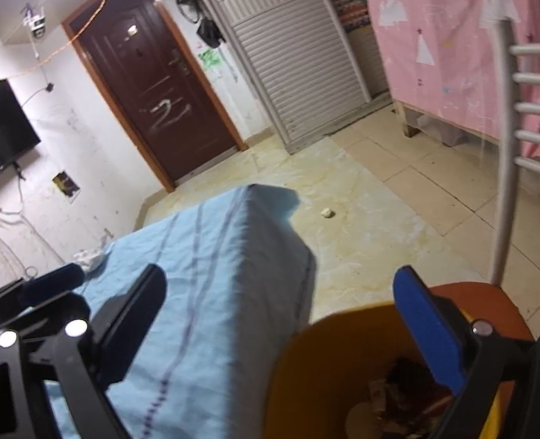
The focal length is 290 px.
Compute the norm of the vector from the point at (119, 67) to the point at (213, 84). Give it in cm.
Roughly 92.5 centimetres in a straight line.
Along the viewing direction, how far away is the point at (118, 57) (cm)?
201.3 centimetres or so.
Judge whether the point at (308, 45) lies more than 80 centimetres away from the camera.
yes
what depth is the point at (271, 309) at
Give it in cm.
27.5 centimetres or so.
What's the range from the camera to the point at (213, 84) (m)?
2.300 metres, roughly.
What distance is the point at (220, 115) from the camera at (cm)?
The camera is 245.9 centimetres from the point at (220, 115).
